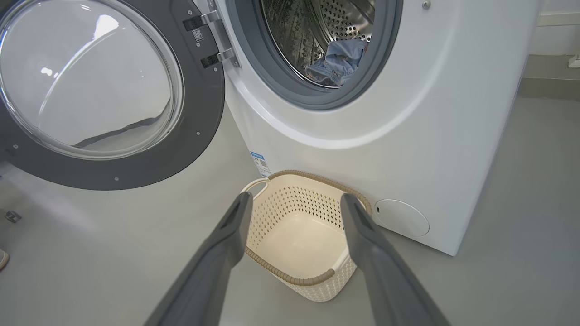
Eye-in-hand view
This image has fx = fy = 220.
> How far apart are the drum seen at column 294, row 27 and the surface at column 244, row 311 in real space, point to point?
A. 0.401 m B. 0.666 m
B.
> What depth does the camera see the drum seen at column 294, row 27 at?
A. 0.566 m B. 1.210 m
A.
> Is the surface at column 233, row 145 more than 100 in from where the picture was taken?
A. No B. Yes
A.
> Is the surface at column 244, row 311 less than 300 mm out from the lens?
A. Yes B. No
B.
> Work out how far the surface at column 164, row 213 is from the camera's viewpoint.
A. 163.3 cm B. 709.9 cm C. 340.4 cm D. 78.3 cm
D.
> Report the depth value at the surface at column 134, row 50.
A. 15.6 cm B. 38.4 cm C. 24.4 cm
B.
